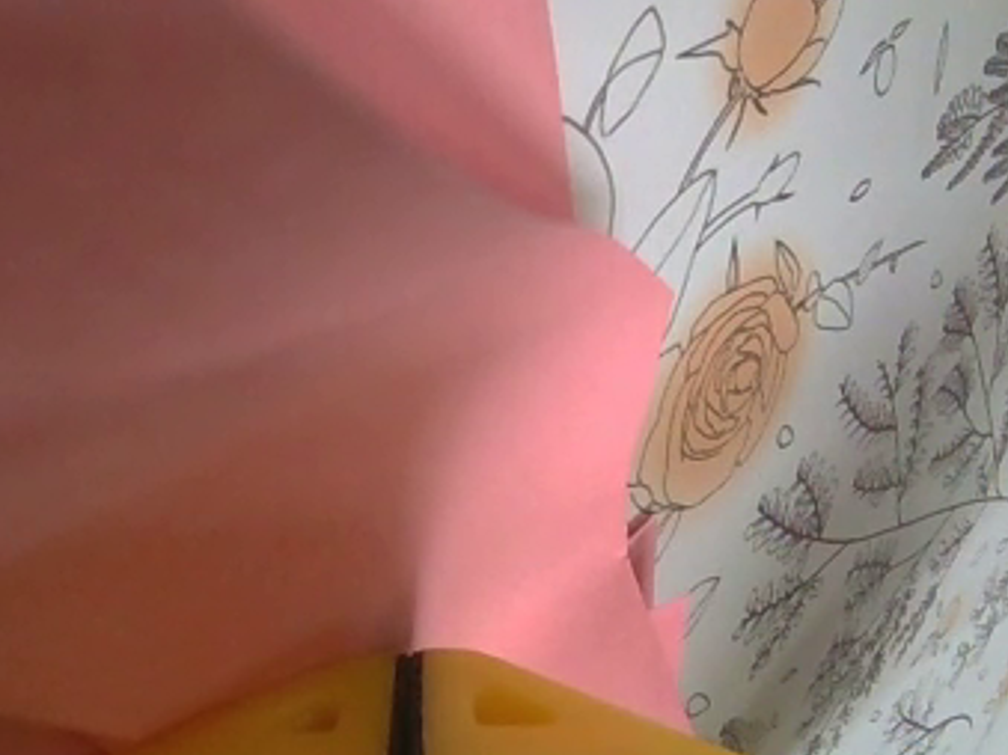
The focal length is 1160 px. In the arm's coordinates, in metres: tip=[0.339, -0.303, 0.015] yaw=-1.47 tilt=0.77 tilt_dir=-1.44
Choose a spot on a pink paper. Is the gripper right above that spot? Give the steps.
Pink paper: at (16, 307)
Going straight down, the gripper lands at: (389, 693)
Offset right in the picture ≈ -0.027 m
Offset up in the picture ≈ 0.045 m
Picture right, in the arm's axes = (cos(yaw), sin(yaw)) = (cos(-1.47), sin(-1.47)) = (0.101, -0.995)
Picture up, in the arm's axes = (-sin(yaw), cos(yaw)) = (0.995, 0.101)
Move = offset right × picture right + offset up × picture up = -0.027 × (0.101, -0.995) + 0.045 × (0.995, 0.101) = (0.042, 0.031) m
Goal = tip + move = (0.339, -0.303) + (0.042, 0.031) = (0.381, -0.272) m
Length of the move = √(0.042² + 0.031²) = 0.052 m
Lined up (within 0.02 m)? 0.052 ≥ 0.02, so no
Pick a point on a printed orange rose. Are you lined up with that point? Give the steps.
Printed orange rose: at (721, 378)
Going straight down, the gripper lands at: (389, 693)
Offset right in the picture ≈ 0.047 m
Offset up in the picture ≈ 0.010 m
Picture right, in the arm's axes = (cos(yaw), sin(yaw)) = (cos(-1.47), sin(-1.47)) = (0.101, -0.995)
Picture up, in the arm's axes = (-sin(yaw), cos(yaw)) = (0.995, 0.101)
Move = offset right × picture right + offset up × picture up = 0.047 × (0.101, -0.995) + 0.010 × (0.995, 0.101) = (0.015, -0.046) m
Goal = tip + move = (0.339, -0.303) + (0.015, -0.046) = (0.354, -0.349) m
Length of the move = √(0.015² + (-0.046)²) = 0.048 m
Lined up (within 0.02 m)? 0.048 ≥ 0.02, so no
